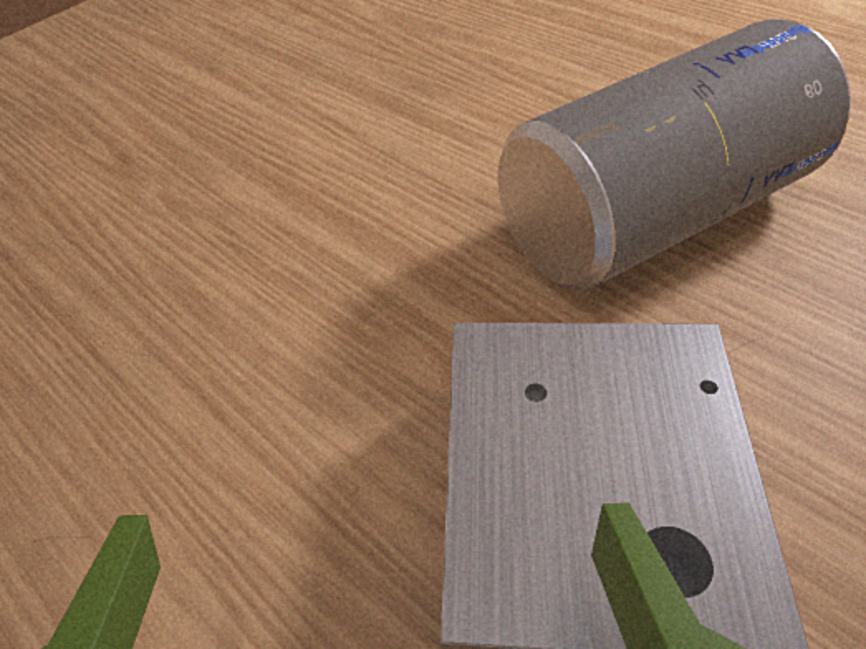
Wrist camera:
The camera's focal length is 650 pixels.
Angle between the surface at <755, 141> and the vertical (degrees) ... 32
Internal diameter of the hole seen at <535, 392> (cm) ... 0.7
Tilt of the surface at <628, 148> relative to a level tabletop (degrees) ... 28
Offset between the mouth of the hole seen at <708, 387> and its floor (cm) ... 0.4
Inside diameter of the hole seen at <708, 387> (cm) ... 0.5
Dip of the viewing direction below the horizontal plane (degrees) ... 50
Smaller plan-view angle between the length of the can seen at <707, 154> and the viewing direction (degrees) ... 61
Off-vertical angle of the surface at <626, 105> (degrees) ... 89
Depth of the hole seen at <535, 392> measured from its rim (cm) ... 0.4
